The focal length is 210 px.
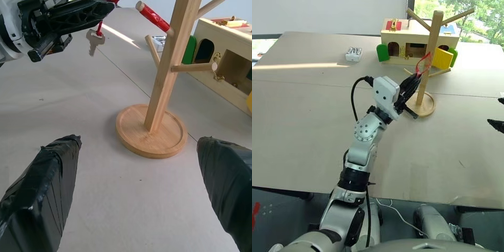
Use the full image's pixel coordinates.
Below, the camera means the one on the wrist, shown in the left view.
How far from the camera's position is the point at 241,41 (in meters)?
0.417

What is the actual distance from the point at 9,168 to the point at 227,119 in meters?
0.408

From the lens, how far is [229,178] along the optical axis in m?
0.075

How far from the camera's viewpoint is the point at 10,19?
0.681 feet

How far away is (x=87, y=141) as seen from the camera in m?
0.338

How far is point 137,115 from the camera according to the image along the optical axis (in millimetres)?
391

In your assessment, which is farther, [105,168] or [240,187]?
[105,168]

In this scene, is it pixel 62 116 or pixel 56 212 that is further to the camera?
pixel 62 116

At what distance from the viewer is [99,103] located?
416 mm

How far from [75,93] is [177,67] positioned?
0.234 metres

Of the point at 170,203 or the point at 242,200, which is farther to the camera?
the point at 170,203

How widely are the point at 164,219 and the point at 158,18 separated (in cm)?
23.2

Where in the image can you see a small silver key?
[93,42]

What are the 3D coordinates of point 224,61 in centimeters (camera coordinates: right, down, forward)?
(22.2, -14.6, 47.6)

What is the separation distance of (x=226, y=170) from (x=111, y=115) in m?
0.326

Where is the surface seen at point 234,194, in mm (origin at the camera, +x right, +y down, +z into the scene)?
(37, 23, 71)

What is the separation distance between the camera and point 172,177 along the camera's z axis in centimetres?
31.1

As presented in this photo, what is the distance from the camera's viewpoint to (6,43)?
0.788 ft
